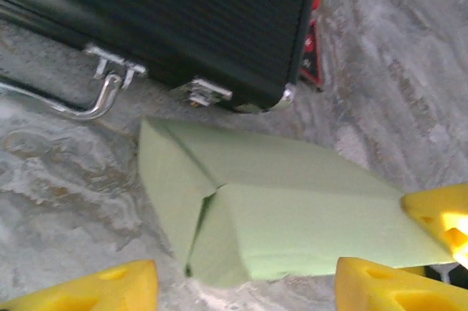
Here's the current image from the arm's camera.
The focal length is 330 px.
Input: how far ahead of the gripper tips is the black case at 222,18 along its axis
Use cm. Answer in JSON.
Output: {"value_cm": 12.0}
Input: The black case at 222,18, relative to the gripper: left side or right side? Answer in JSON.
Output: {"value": "left"}
